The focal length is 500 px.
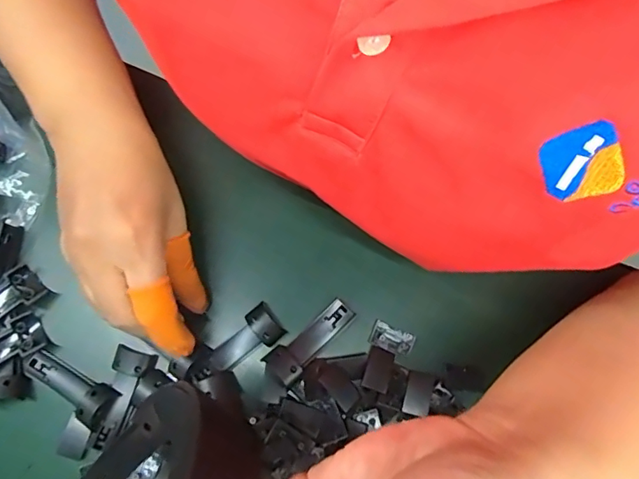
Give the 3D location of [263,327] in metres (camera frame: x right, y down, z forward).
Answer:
(-0.035, 0.054, 0.312)

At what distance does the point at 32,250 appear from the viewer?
32.8 cm

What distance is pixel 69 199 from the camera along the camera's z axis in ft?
0.87

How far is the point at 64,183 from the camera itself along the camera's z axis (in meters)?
0.28

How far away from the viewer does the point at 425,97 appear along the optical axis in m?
0.19

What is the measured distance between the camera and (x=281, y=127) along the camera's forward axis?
8.60 inches

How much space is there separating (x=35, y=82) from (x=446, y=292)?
28.2 centimetres

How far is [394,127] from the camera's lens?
19.7 centimetres

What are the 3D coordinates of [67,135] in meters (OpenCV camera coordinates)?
(-0.142, -0.058, 0.277)

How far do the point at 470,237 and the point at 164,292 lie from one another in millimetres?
151

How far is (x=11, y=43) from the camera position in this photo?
27.9cm

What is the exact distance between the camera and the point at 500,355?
310mm

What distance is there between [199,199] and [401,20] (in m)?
0.22

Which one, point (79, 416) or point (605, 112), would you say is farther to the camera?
point (79, 416)

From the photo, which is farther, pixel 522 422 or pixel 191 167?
pixel 191 167

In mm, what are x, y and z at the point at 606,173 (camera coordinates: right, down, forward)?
(94, -22, 171)

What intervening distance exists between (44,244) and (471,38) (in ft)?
0.97

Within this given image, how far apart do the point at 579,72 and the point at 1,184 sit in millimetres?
344

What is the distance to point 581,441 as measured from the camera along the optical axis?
0.16 m

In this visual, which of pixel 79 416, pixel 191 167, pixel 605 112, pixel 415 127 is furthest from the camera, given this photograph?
pixel 191 167

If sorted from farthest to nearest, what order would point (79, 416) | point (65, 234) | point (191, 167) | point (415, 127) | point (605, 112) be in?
point (191, 167) > point (79, 416) > point (65, 234) > point (415, 127) > point (605, 112)

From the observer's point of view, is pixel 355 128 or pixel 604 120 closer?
pixel 604 120

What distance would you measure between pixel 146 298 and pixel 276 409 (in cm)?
10.7
